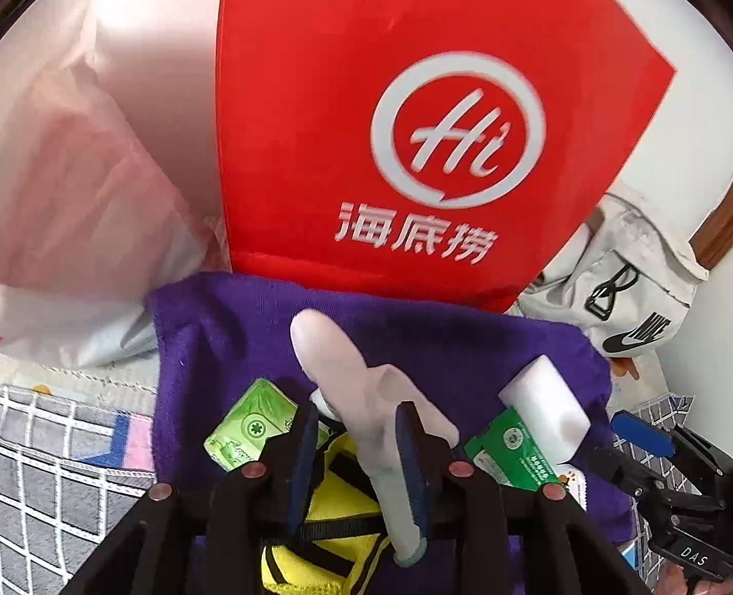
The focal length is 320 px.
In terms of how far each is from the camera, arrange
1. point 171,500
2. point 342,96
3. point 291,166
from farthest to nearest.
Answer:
point 291,166 > point 342,96 > point 171,500

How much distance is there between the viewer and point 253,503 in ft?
0.206

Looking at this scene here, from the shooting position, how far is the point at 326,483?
0.434 ft

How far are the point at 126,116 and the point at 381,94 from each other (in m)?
0.219

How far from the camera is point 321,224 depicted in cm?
17.1

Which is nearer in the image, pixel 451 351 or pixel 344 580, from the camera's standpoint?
pixel 344 580

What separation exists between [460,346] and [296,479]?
0.186m

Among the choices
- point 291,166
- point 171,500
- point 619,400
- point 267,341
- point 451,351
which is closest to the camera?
point 171,500

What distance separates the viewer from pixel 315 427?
0.104 m

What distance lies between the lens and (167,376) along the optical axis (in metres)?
0.145

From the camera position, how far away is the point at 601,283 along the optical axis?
0.232 m

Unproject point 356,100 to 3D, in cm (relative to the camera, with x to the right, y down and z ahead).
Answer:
(-0.3, -8.4, 11.5)

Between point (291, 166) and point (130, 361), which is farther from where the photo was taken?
point (130, 361)

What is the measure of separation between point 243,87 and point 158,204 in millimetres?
81

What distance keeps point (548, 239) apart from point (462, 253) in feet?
0.209

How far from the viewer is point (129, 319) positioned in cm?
14.5

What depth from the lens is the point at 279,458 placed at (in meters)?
0.080

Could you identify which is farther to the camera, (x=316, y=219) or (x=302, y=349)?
(x=316, y=219)

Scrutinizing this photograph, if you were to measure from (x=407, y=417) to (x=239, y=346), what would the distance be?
129mm

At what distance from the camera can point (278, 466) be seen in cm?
7.6

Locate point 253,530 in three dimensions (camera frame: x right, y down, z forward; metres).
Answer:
(-0.026, 0.053, 0.054)

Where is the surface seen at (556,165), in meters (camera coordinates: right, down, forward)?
(0.102, -0.075, 0.137)

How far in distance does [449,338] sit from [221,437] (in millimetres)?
172
